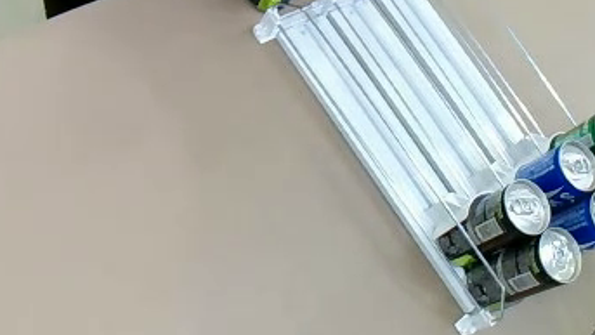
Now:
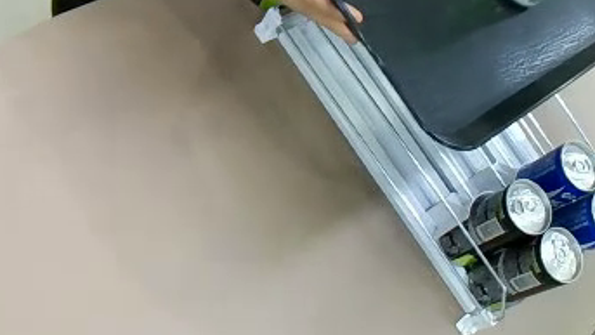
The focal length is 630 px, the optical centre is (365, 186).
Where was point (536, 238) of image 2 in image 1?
[535, 238]
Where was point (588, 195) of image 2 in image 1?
[587, 195]
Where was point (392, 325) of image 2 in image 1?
[391, 326]
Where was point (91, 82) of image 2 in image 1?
[89, 84]
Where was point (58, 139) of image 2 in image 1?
[56, 141]
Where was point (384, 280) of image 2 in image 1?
[382, 281]
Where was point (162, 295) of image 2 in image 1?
[160, 297]
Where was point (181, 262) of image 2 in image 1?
[179, 264]
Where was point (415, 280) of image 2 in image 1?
[414, 281]
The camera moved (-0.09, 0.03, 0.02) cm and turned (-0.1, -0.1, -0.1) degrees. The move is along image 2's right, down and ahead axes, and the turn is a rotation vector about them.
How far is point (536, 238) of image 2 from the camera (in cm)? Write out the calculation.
Same point in image 1: (535, 238)
Lens distortion: small
With the camera's turn undone = (535, 238) rotated by (0.1, 0.1, 0.1) degrees = (536, 237)
Shift in y = 237 − 238 = -1 px, too small to triangulate
Depth by eye ≈ 54.1 cm
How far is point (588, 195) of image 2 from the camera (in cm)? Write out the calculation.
Same point in image 1: (587, 195)
Lens distortion: too large to triangulate
Depth by eye ≈ 56.9 cm
